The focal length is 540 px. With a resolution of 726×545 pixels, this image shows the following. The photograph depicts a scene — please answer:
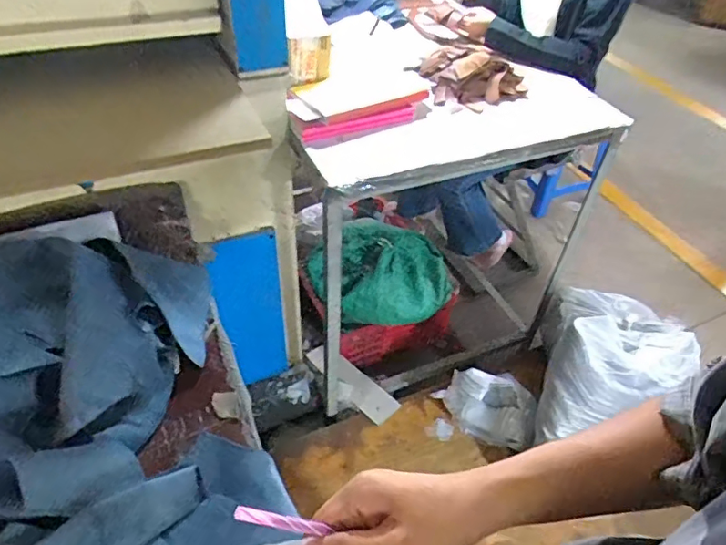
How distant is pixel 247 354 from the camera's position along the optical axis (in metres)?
1.501

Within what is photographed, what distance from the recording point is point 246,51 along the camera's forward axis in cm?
96.2

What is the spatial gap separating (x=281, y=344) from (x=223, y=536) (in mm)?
876

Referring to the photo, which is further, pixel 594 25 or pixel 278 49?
pixel 594 25

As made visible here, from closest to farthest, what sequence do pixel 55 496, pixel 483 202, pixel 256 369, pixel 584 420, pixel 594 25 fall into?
pixel 55 496 → pixel 584 420 → pixel 594 25 → pixel 256 369 → pixel 483 202

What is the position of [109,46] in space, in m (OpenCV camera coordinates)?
(-0.430, -0.385, 0.919)

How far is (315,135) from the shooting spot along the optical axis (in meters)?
1.071

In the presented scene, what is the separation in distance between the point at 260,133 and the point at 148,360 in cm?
39.7

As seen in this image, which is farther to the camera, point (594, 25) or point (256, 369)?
point (256, 369)

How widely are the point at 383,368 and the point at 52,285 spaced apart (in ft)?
3.623

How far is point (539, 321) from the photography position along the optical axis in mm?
1623

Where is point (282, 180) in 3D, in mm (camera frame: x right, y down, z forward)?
(-176, -201, 1181)

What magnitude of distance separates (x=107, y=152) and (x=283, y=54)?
372 millimetres

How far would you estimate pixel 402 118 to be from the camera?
44.18 inches

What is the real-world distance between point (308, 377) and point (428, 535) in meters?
1.275

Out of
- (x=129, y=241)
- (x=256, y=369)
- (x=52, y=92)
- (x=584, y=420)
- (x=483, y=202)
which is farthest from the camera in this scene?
(x=483, y=202)

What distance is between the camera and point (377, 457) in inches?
56.13

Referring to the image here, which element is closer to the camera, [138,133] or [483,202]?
[138,133]

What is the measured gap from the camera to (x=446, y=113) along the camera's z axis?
1235 millimetres

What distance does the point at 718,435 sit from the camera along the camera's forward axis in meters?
0.321

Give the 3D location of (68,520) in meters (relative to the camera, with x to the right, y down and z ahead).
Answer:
(-0.362, 0.306, 0.667)

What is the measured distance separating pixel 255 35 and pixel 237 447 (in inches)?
26.96

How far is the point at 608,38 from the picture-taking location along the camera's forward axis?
1.362m
